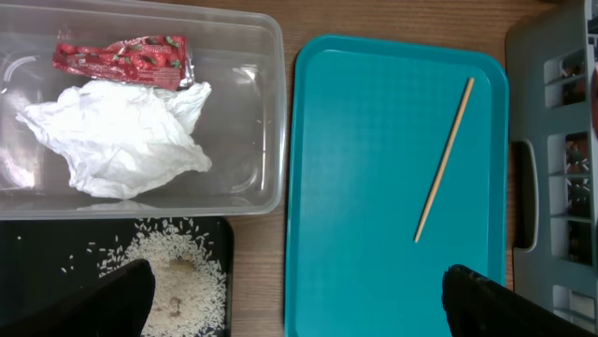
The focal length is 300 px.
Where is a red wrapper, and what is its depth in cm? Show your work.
Location: (146, 60)
Opposite edges: (54, 56), (189, 63)
Size in pixels = sqrt((189 - 54)**2 + (63 - 56)**2) = 135 px
Actual size ~ 13.1 cm
Depth = focal length * actual size / size in pixels = 300 * 13.1 / 135 = 29.1 cm
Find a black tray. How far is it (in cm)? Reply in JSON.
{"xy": [35, 284], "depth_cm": 33.3}
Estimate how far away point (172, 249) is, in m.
0.356
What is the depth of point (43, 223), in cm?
33.5
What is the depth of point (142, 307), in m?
0.089
